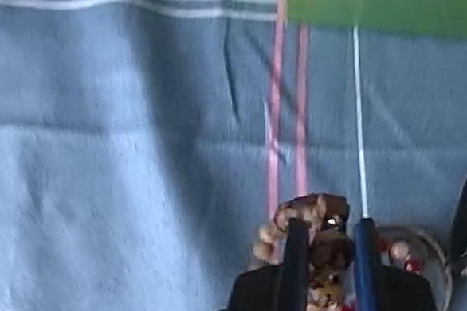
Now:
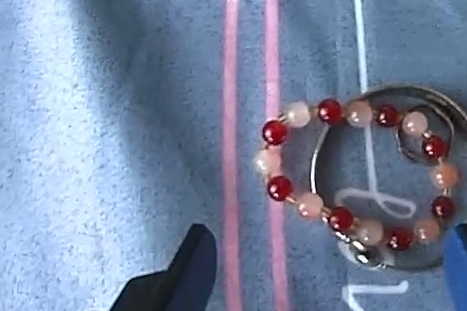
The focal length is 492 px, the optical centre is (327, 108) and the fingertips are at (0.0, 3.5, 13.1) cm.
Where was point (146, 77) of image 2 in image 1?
[216, 219]
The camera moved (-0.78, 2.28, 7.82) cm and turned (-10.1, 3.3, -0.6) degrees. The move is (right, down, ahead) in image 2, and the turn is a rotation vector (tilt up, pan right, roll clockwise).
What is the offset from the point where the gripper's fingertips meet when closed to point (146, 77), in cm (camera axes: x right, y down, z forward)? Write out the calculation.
In image 1: (216, 219)
Lens distortion: too large to triangulate
Estimated depth ≈ 15.7 cm
Right of the camera ≈ -6.1 cm
Down from the camera ≈ -1.0 cm
From the fingertips = (right, down, depth) - fingertips = (-6.1, -1.0, 15.7) - (0.0, 3.5, 13.1) = (-6.1, -4.5, 2.6) cm
Would closing now pinch that exact spot? no
